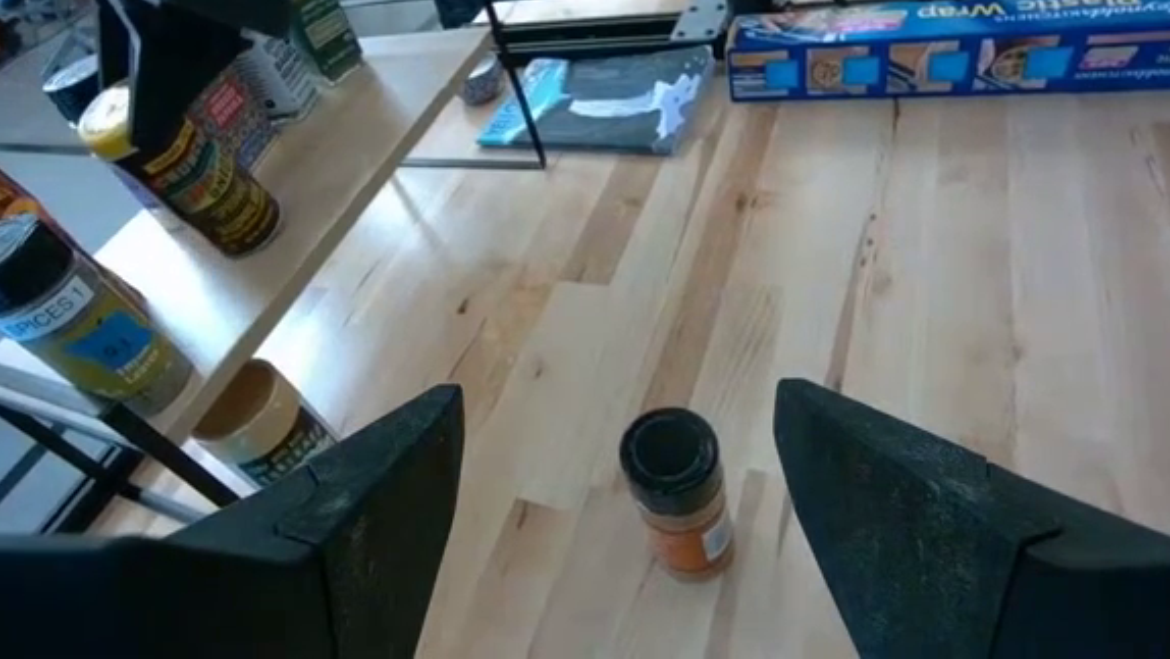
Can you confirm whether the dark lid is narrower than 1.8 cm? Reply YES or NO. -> NO
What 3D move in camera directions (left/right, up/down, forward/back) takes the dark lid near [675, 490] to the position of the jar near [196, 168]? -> left 24.9 cm, up 15.4 cm, forward 7.7 cm
